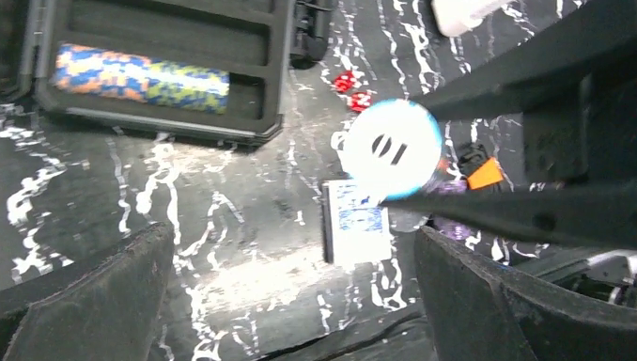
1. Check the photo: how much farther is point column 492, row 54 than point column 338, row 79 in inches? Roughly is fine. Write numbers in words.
four inches
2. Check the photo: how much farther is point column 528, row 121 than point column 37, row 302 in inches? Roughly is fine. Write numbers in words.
six inches
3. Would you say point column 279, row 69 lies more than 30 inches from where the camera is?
no
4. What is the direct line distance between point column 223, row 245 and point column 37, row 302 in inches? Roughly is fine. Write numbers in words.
thirteen inches
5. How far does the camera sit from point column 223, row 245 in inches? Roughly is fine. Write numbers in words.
sixteen inches
